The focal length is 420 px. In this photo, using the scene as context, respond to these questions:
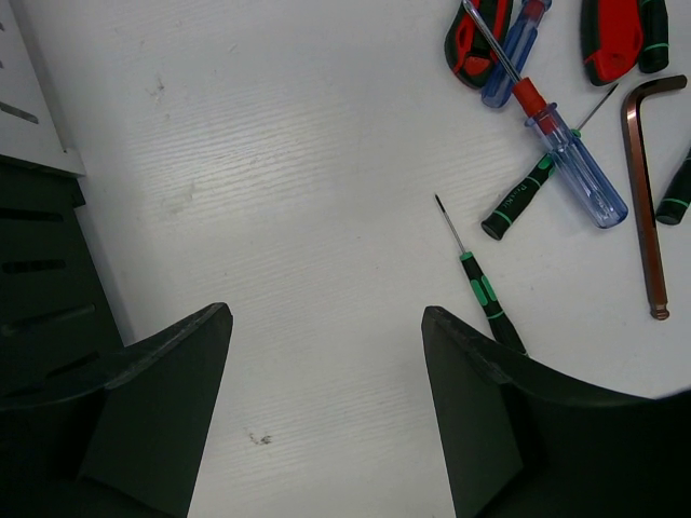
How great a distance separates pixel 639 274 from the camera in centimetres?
31.6

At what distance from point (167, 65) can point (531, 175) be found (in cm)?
27.5

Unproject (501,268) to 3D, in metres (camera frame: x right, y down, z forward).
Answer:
(0.120, 0.002, 0.314)

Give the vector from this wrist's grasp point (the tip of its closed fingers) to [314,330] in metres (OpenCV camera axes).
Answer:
(-0.014, 0.032, 0.166)

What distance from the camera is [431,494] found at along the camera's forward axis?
0.323m

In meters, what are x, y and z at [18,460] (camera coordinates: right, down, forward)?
(-0.042, 0.026, 0.055)

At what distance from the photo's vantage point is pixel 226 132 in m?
0.307

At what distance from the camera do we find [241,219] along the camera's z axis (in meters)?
0.310

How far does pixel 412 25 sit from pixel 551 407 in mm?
313

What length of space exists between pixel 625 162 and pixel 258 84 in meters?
0.278

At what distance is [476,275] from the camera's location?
0.307 meters

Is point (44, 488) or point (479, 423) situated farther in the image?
point (479, 423)

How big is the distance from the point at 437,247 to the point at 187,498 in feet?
0.797

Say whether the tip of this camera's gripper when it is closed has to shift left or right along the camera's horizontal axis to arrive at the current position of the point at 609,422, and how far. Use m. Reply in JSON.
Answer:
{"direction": "right", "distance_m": 0.036}

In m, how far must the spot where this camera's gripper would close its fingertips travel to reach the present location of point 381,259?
0.169

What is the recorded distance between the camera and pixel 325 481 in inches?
12.66

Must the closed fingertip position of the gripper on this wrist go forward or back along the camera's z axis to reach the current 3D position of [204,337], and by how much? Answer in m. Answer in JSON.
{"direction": "back", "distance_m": 0.025}

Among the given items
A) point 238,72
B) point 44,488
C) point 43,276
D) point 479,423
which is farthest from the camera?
point 238,72

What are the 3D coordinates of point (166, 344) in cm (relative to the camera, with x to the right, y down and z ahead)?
(-4.3, 1.9, 10.3)

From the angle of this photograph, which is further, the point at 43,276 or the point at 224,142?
the point at 224,142

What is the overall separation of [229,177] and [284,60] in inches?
3.68

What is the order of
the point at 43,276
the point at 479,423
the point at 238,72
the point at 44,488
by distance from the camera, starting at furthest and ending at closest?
the point at 238,72 → the point at 43,276 → the point at 479,423 → the point at 44,488

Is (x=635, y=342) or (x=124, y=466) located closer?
(x=124, y=466)

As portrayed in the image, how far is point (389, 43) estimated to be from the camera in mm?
305

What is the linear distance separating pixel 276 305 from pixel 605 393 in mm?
259

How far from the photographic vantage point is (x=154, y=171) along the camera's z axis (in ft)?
1.009

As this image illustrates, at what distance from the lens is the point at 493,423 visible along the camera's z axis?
0.081m
